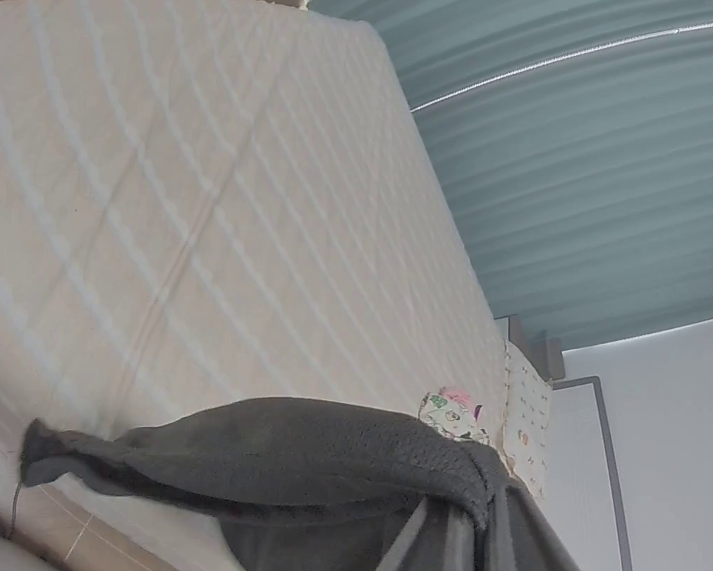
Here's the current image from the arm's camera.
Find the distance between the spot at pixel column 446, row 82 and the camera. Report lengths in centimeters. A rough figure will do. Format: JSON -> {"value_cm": 158}
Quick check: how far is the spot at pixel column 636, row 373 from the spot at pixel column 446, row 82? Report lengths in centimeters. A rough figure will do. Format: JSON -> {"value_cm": 187}
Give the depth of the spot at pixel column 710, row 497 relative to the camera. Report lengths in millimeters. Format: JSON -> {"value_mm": 887}
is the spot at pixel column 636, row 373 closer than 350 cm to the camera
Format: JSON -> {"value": true}
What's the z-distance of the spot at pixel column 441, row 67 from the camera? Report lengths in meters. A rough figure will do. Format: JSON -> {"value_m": 1.55}
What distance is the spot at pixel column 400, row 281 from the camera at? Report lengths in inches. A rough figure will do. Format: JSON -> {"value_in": 39}
